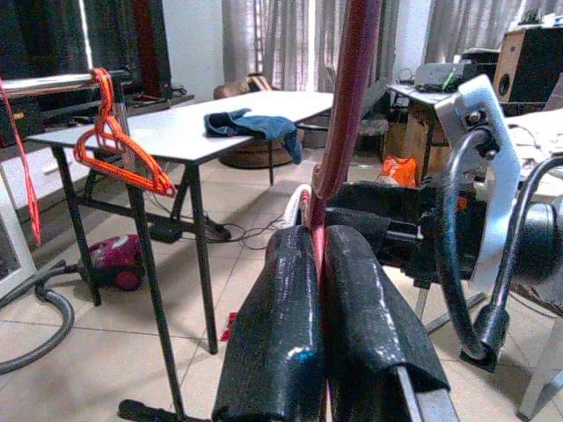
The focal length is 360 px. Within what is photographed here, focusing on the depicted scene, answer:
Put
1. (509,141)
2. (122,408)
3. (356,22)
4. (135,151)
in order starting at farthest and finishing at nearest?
(122,408), (135,151), (509,141), (356,22)

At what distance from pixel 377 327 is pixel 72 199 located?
1308 mm

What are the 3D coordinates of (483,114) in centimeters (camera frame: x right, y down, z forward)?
(8.1, -4.0, 14.7)

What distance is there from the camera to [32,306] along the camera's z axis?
4.339 ft

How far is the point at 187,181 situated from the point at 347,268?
36.22 inches

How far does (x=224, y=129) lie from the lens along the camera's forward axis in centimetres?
107.0

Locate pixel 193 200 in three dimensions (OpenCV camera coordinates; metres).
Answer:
(-0.245, -0.030, 0.960)

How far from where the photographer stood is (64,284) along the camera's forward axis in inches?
56.73

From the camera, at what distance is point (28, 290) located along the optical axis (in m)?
1.398

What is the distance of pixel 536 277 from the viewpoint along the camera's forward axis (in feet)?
0.612

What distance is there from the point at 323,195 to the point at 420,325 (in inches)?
1.30

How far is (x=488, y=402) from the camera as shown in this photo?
3.317 ft

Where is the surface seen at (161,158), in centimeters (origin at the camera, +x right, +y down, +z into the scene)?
(-31.5, -13.4, 90.8)

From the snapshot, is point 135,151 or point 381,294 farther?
point 135,151

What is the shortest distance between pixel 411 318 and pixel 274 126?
3.651 ft

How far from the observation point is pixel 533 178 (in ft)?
0.514

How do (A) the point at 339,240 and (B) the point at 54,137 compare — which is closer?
(A) the point at 339,240

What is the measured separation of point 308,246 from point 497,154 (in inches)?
4.40

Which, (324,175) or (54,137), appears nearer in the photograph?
(324,175)

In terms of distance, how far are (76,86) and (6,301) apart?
46.14 inches

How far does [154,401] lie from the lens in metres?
0.994

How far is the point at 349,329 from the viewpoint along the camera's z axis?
6.1 cm

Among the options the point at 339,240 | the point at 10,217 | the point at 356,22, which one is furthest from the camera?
the point at 10,217
